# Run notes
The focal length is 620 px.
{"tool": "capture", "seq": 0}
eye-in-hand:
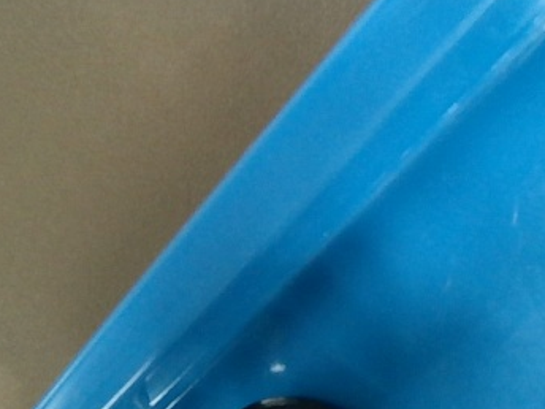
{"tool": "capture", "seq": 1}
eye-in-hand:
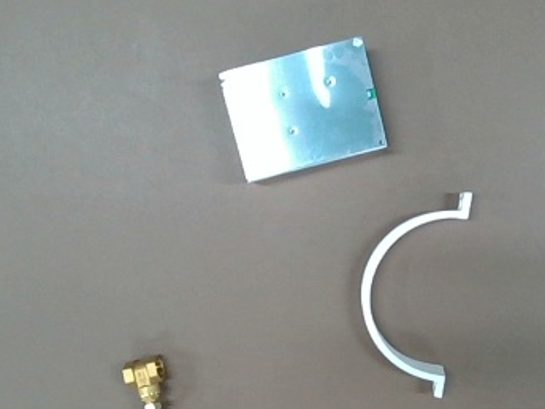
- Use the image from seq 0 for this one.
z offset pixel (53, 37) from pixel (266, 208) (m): 0.04
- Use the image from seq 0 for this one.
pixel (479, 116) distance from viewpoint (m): 0.12
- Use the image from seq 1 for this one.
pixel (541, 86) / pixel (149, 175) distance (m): 0.38
